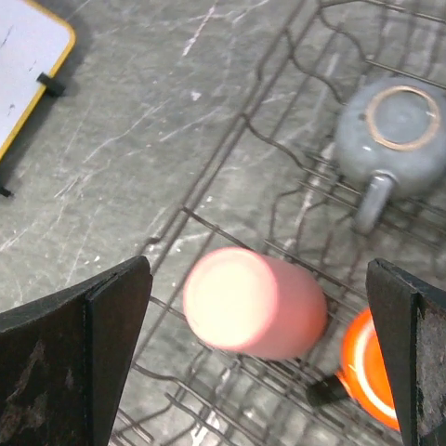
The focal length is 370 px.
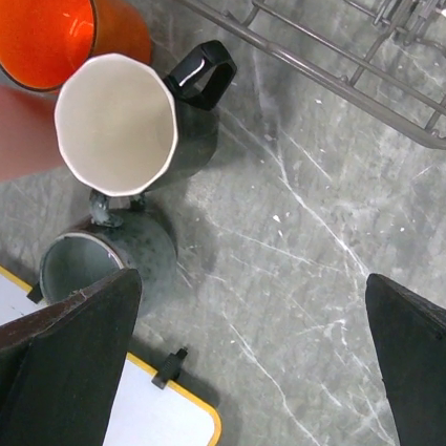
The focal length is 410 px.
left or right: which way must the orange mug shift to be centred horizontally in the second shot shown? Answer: Right.
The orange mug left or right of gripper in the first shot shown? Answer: Right.
